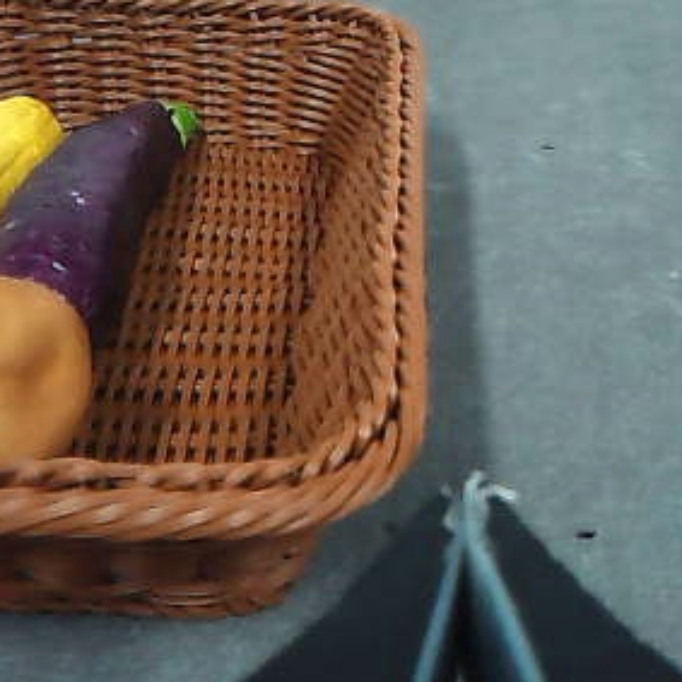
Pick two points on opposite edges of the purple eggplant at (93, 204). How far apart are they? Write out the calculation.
True size: about 3.5 cm
Opposite edges: (33, 170), (140, 231)
Size in the image = sqrt((140 - 33)^2 + (231 - 170)^2) = 123 px
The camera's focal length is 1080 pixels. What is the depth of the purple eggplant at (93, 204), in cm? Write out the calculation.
Depth = focal length * true size / size in the image = 1080 * 3.5 / 123 = 30.7 cm
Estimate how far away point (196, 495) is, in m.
0.21
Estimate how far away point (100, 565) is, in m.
0.23
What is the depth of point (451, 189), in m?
0.45
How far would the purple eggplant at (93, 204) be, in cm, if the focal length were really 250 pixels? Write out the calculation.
Depth = focal length * true size / size in the image = 250 * 3.5 / 123 = 7.1 cm
